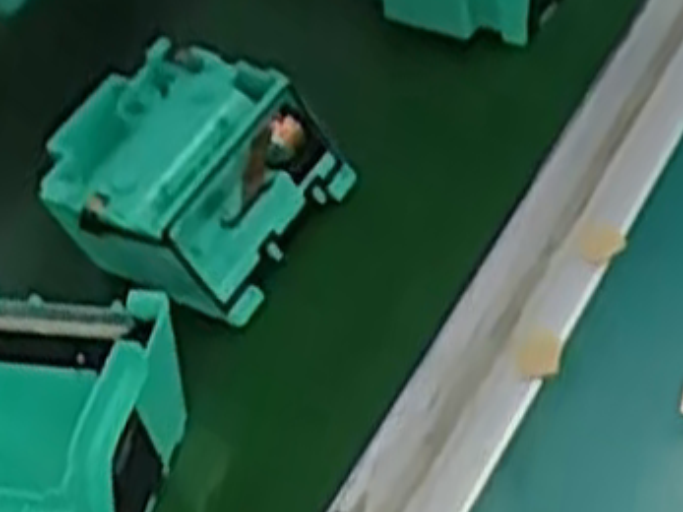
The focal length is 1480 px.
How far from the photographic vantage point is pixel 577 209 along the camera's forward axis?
479 mm

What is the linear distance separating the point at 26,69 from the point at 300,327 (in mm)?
180

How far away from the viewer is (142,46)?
0.51m

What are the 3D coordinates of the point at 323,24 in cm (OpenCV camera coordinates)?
(-0.6, -8.3, 54.0)

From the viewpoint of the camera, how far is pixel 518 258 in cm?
47.1

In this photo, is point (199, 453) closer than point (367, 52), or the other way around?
point (199, 453)

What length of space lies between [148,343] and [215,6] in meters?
0.17

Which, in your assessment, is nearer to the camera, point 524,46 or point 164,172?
point 164,172

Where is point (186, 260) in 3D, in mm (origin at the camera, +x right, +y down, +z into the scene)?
(-47, 2, 462)

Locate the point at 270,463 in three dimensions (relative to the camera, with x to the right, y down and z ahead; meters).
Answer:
(-0.021, 0.062, 0.448)

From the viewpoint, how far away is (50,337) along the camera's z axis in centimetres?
44.9

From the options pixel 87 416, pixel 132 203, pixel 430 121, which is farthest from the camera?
pixel 430 121

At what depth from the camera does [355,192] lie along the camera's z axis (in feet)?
1.66

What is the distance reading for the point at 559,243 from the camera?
0.47 metres

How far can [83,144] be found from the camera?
498mm

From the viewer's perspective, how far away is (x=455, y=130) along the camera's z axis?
518 millimetres

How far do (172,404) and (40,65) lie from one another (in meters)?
0.19

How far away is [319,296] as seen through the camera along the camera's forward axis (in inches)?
19.19

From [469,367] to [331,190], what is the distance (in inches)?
3.73

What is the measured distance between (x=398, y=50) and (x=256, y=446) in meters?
0.16

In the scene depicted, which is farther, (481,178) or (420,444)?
(481,178)

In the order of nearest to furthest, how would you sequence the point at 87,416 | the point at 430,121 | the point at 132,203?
the point at 87,416 → the point at 132,203 → the point at 430,121

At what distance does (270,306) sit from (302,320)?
11 mm
